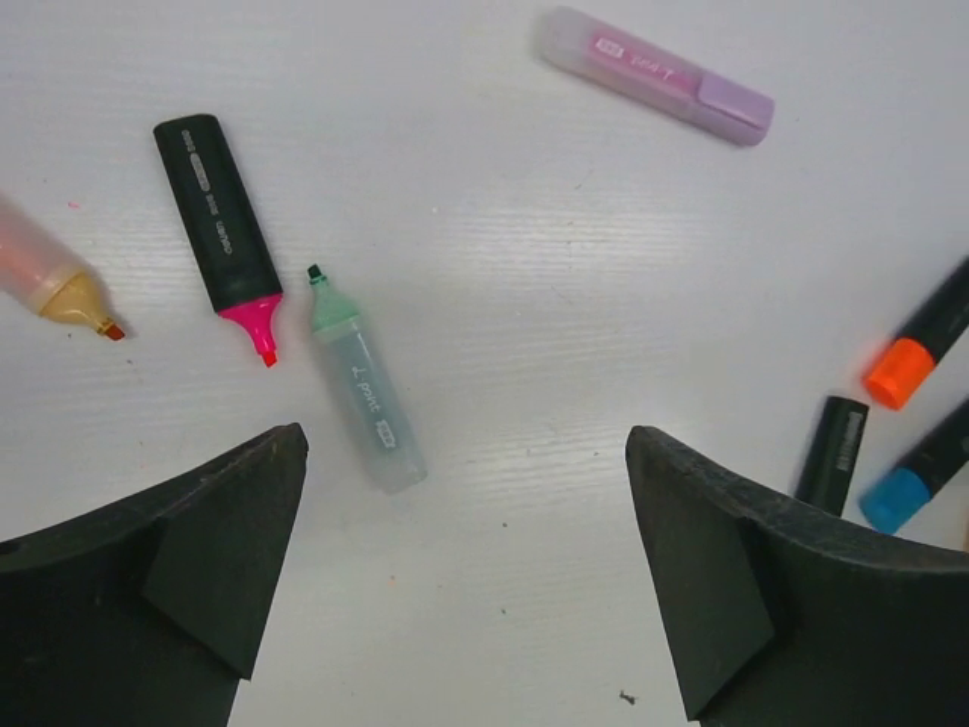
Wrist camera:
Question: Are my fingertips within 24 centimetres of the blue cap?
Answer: no

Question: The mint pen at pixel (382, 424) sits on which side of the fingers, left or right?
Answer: left

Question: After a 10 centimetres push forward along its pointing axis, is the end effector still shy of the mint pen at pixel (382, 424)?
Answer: no

